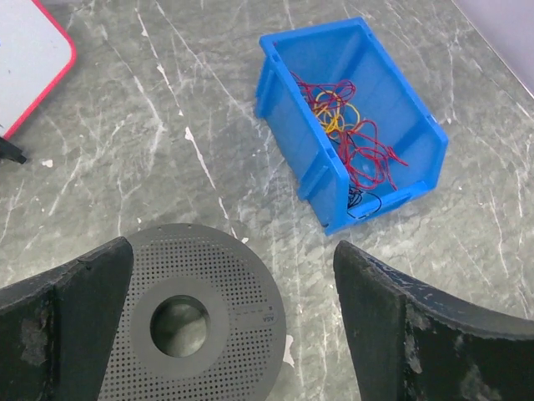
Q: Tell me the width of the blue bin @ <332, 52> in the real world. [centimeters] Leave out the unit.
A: 17.5
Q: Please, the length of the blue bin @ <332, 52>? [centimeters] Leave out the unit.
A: 25.3
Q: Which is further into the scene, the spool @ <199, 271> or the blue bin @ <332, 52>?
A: blue bin
